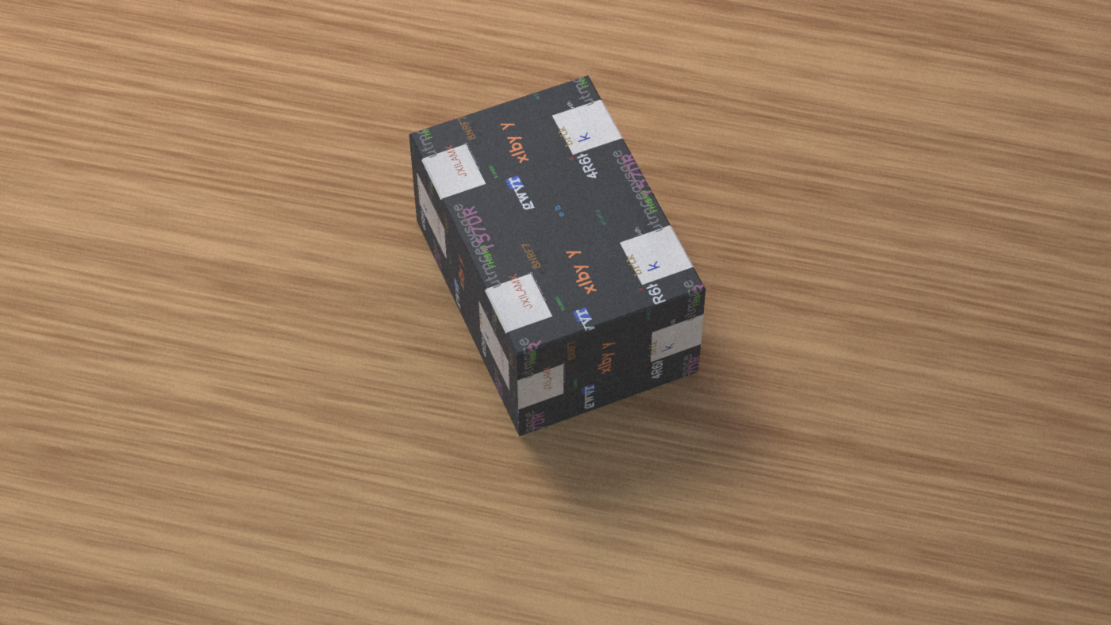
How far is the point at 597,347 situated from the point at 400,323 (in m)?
0.103

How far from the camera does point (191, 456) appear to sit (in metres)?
0.935

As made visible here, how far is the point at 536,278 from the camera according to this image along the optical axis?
0.907m

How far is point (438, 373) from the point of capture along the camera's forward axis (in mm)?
956

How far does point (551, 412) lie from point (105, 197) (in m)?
0.225

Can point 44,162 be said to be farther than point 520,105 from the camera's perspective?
Yes

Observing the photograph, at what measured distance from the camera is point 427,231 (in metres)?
0.982

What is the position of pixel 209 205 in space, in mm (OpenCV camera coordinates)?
(-150, -46, 1004)

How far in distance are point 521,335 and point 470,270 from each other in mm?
43

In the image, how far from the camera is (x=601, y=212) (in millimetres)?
924

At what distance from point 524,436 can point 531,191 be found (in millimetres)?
99

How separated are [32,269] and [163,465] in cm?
11.5

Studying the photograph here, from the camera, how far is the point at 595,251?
2.998 feet

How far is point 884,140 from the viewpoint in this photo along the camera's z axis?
3.354ft

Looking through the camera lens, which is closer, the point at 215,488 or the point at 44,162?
the point at 215,488

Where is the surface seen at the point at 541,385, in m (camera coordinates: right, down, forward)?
(-0.005, 0.029, 0.913)

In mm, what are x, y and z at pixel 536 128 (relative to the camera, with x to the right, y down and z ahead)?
(-8, -75, 948)

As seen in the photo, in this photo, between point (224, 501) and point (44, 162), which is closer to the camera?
point (224, 501)

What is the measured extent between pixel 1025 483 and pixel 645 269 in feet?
0.575

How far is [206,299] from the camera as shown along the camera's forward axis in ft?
3.205

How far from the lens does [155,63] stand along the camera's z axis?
3.438 feet
